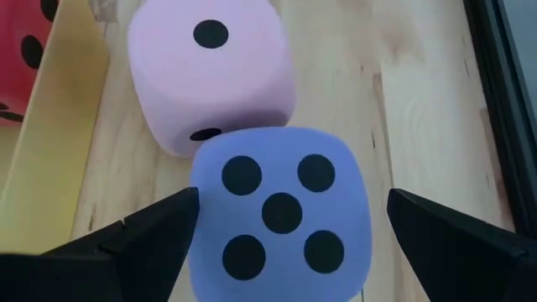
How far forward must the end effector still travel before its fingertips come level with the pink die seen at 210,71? 3.7 cm.
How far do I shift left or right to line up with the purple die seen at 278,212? 0.7 cm to the left.
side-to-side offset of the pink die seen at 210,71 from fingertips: 3.9 cm to the left.
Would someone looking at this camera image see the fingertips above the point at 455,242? Yes.
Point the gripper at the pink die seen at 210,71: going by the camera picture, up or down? Up.
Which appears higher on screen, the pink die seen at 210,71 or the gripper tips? The pink die seen at 210,71.
